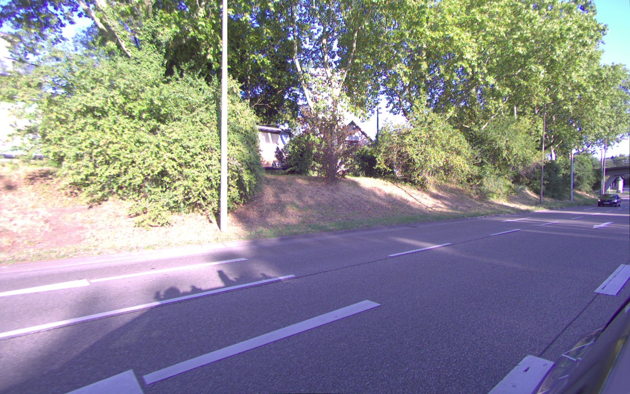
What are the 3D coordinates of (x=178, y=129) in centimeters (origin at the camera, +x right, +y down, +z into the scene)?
(-429, -200, 1058)

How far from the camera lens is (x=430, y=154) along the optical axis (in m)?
21.9

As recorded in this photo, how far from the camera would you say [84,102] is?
9531 mm

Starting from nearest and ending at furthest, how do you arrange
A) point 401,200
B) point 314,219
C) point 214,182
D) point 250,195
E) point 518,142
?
point 214,182 < point 250,195 < point 314,219 < point 401,200 < point 518,142

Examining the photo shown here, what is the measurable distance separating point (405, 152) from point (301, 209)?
11388mm

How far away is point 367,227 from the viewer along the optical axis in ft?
42.8

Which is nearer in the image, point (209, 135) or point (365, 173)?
point (209, 135)

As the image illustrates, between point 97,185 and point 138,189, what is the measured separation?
6.59ft

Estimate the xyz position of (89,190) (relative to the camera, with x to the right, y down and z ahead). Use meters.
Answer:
(-6.45, -0.08, 9.51)

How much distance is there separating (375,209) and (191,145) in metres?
10.3

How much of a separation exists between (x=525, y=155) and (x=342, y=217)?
2245 cm

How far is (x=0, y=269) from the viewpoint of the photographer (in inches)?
242

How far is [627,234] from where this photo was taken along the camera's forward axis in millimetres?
11407

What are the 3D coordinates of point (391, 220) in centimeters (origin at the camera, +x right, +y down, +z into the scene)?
(364, 118, 1467)

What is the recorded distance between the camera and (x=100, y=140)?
931cm

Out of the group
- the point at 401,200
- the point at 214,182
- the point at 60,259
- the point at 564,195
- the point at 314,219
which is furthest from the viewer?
the point at 564,195

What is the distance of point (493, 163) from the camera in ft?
99.4

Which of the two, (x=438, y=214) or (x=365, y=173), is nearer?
(x=438, y=214)

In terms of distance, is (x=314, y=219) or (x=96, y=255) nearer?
(x=96, y=255)

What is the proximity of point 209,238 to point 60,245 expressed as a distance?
352 centimetres

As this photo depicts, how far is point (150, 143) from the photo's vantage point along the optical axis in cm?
930

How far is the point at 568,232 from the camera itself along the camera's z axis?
1184 centimetres

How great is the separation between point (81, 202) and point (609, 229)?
19625mm
